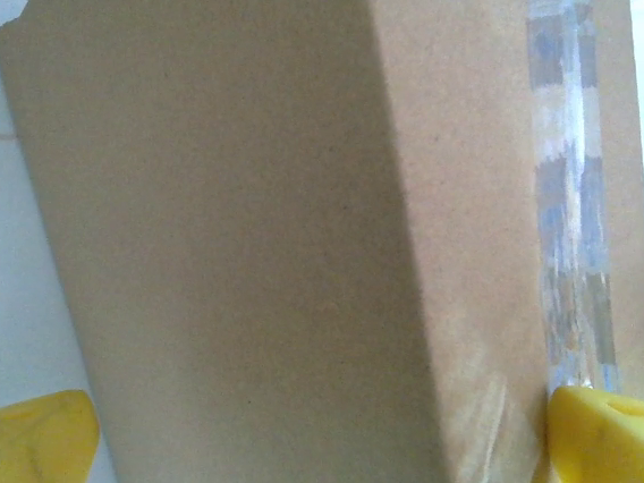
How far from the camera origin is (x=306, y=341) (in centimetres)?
7.4

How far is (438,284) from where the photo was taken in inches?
2.41

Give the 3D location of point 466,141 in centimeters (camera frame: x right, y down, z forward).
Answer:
(2.1, -1.5, 6.7)

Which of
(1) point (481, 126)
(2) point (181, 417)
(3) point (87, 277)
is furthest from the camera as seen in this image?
(3) point (87, 277)

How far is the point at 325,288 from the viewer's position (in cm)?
6.8

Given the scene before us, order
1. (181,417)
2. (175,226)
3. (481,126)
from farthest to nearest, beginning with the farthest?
(181,417) → (175,226) → (481,126)

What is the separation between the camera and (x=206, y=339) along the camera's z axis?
0.098m

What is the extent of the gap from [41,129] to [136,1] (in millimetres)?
80

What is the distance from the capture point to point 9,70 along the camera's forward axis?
147 millimetres

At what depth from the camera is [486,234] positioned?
0.231ft

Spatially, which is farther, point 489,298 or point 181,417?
point 181,417

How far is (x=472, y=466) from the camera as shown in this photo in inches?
2.62

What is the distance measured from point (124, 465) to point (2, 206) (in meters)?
0.106

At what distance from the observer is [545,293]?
85 millimetres

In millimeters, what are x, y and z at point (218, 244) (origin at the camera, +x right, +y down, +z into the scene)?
(-20, 1, 86)

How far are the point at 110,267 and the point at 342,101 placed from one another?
0.100 meters

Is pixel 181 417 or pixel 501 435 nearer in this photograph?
pixel 501 435

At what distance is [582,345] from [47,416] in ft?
0.355

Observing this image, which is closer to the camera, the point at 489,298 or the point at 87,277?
the point at 489,298

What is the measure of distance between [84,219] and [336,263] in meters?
0.102

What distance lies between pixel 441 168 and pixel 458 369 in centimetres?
2.9

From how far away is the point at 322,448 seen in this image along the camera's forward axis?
0.257 feet

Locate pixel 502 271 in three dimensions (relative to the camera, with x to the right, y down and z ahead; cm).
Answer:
(3.0, 0.5, 7.4)
